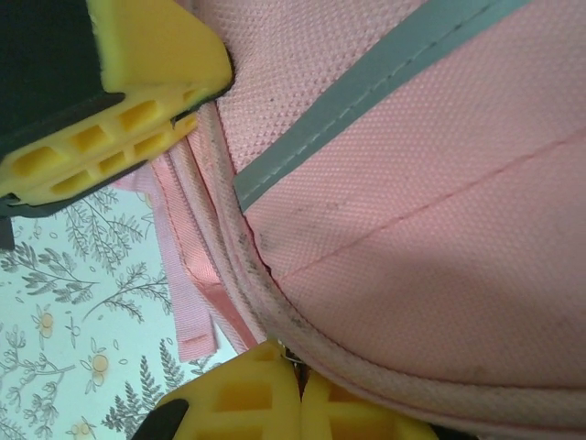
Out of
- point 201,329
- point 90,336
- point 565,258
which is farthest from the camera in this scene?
point 90,336

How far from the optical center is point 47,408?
0.25 m

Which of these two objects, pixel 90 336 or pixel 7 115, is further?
pixel 90 336

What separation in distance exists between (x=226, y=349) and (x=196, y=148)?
0.14 metres

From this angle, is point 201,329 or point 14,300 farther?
point 14,300

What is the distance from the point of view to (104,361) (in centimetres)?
23.4

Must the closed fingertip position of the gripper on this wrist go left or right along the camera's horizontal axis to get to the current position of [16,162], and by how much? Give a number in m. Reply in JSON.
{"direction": "left", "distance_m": 0.056}

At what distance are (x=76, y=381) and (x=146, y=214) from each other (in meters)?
0.12

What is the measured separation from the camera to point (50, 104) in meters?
0.07

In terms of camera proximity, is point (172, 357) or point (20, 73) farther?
point (172, 357)

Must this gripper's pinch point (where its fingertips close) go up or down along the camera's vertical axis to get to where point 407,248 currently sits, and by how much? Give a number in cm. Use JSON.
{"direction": "up", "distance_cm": 3.1}

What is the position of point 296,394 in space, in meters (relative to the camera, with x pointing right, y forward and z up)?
(0.000, 0.064, -0.031)

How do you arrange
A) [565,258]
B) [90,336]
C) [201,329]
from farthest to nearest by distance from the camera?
[90,336] → [201,329] → [565,258]

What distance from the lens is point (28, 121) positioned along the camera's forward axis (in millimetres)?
63

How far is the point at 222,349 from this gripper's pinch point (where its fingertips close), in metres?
0.13

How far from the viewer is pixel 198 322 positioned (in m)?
0.21

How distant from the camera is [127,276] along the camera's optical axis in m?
0.24

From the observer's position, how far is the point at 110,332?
0.24 metres

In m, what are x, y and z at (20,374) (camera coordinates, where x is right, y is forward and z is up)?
(-0.200, 0.258, -0.113)

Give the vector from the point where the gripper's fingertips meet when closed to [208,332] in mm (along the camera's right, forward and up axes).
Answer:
(-53, 119, -31)

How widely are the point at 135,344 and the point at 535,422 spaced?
9.06 inches

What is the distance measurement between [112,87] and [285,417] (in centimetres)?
6.8

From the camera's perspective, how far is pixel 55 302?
255mm

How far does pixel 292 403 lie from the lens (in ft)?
0.20

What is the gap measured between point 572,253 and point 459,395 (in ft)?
0.09

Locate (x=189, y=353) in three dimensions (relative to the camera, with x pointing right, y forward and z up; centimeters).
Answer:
(-6.4, 21.4, -8.0)

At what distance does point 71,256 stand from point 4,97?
8.91 inches
